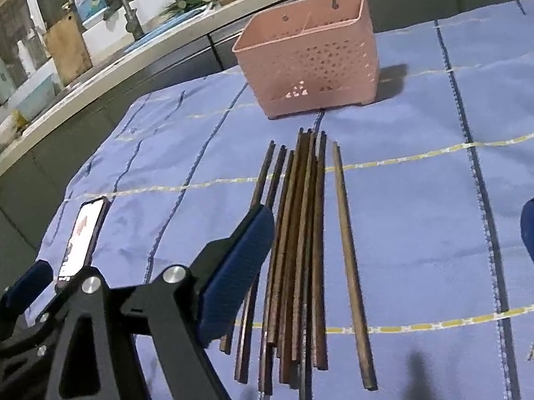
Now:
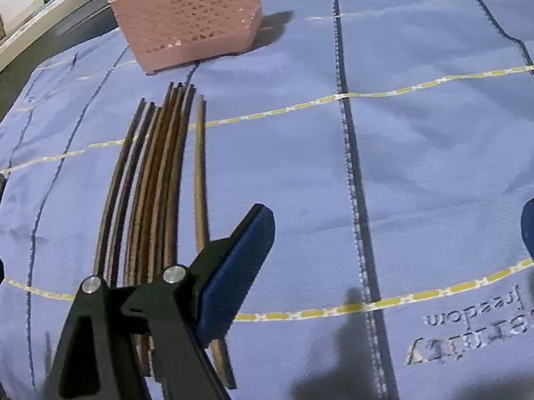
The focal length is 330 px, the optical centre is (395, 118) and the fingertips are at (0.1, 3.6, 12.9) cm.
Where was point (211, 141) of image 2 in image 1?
[350, 182]
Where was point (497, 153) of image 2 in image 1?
out of view
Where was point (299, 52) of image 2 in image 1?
[422, 104]
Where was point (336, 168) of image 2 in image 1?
[469, 206]
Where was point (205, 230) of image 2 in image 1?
[353, 258]
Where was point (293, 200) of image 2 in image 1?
[432, 232]
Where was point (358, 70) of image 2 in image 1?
[478, 121]
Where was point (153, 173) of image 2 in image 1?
[295, 209]
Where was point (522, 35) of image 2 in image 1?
out of view
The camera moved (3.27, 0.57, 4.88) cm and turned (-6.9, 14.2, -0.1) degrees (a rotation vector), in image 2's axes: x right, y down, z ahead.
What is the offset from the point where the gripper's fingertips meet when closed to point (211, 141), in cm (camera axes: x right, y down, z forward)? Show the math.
In image 1: (350, 182)
Lens distortion: too large to triangulate
Depth ≈ 22.8 cm
Right of the camera ≈ -14.3 cm
Down from the camera ≈ 1.8 cm
From the fingertips = (right, down, depth) - fingertips = (-14.3, 1.8, 22.8) - (0.1, 3.6, 12.9) = (-14.4, -1.8, 9.9) cm
Would closing now pinch that exact spot? no
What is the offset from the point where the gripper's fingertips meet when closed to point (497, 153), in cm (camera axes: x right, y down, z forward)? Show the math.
In image 1: out of view, so can't triangulate
Depth ≈ 20.7 cm
Right of the camera ≈ 6.6 cm
Down from the camera ≈ 2.3 cm
From the fingertips = (right, down, depth) - fingertips = (6.6, 2.3, 20.7) - (0.1, 3.6, 12.9) = (6.5, -1.3, 7.8) cm
Would closing now pinch that exact spot? no
